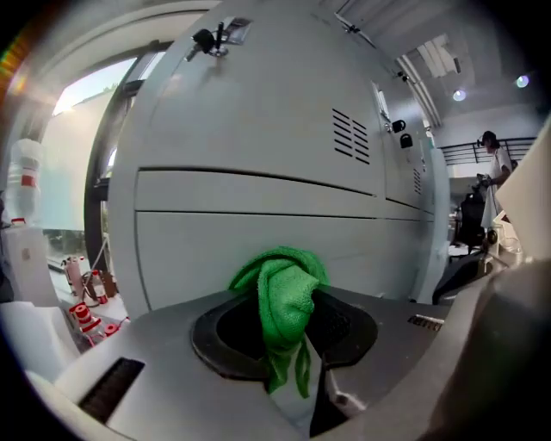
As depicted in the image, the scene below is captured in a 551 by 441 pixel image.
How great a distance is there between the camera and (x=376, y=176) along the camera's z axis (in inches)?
6.06

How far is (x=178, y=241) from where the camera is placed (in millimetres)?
80

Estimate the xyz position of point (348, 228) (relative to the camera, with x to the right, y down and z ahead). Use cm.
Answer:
(7.9, 1.0, 13.6)

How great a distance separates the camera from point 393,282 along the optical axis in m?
0.210

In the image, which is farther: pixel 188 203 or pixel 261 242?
pixel 261 242

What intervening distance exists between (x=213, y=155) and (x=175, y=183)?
0.034 m

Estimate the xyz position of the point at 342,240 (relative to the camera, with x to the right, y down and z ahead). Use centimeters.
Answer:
(7.1, 2.3, 13.4)

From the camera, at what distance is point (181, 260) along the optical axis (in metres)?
0.081

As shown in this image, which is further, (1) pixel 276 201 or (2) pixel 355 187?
(2) pixel 355 187

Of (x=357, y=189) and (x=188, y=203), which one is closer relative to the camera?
(x=188, y=203)

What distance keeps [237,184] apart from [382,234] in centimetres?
21.1

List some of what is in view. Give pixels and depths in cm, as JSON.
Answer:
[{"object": "locker doors", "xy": [258, 129], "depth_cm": 9.4}]

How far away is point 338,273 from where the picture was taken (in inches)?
5.40

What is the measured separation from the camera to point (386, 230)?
0.172m

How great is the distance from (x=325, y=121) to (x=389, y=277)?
0.291 meters

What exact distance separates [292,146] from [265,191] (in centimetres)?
4.8

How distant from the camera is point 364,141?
142 mm

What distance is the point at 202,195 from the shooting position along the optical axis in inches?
3.30
